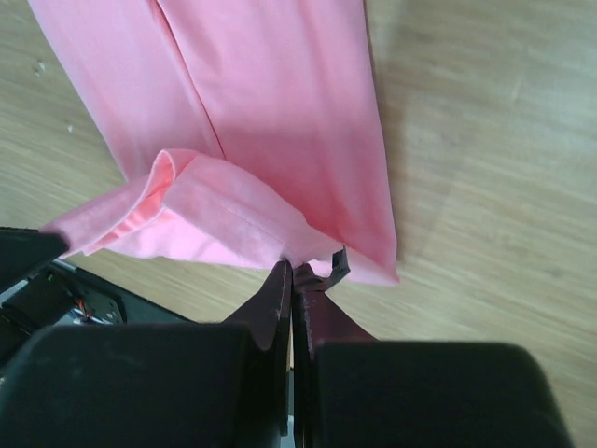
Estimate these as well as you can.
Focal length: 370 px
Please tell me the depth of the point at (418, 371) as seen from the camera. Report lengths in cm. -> roughly 3.2 centimetres
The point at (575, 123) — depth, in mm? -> roughly 162 millimetres
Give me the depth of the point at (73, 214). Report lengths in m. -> roughly 0.236 metres
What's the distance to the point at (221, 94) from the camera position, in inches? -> roughly 8.6 inches
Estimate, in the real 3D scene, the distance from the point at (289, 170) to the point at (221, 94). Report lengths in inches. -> roughly 2.4 inches
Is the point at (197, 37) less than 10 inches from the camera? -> yes
